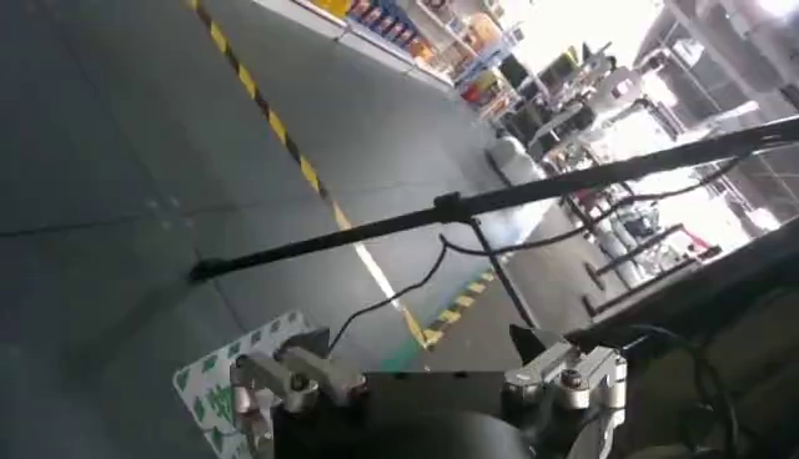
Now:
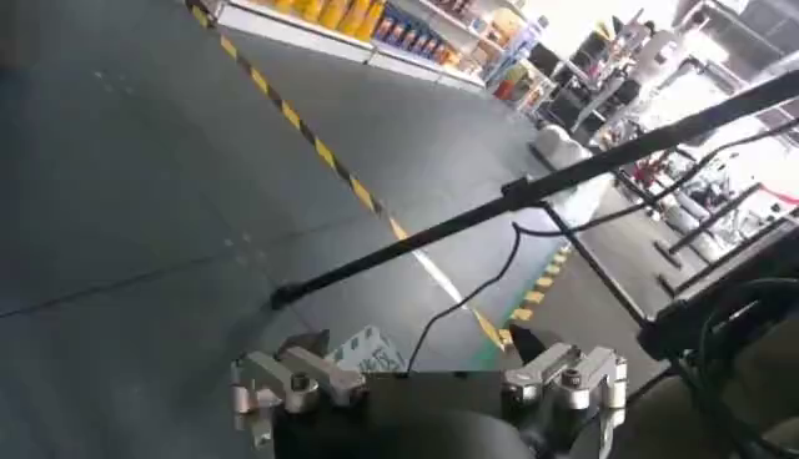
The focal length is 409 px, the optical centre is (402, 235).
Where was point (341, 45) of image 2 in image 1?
[313, 16]
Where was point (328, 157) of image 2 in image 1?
[281, 132]
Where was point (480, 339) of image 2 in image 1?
[403, 337]
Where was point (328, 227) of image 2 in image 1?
[268, 204]
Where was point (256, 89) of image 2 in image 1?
[213, 45]
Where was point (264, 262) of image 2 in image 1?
[191, 231]
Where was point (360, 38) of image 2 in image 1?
[334, 13]
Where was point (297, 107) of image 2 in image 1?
[255, 74]
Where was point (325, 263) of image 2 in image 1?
[258, 241]
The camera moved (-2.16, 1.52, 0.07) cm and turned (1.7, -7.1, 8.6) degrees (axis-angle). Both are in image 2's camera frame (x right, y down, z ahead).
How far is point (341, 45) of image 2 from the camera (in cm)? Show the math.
In image 1: (313, 16)
Lens distortion: small
Without the rotation = (313, 16) rotated by (-1.7, 7.1, -8.6) degrees = (336, 48)
Shift in x = 336 - 341 = -5 px, too small to triangulate
Depth by eye: about 200.2 cm
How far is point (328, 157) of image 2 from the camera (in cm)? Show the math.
In image 1: (281, 132)
Lens distortion: small
Without the rotation = (281, 132) rotated by (-1.7, 7.1, -8.6) degrees = (322, 162)
Shift in x = 322 - 328 = -6 px, too small to triangulate
Depth by eye: about 124.9 cm
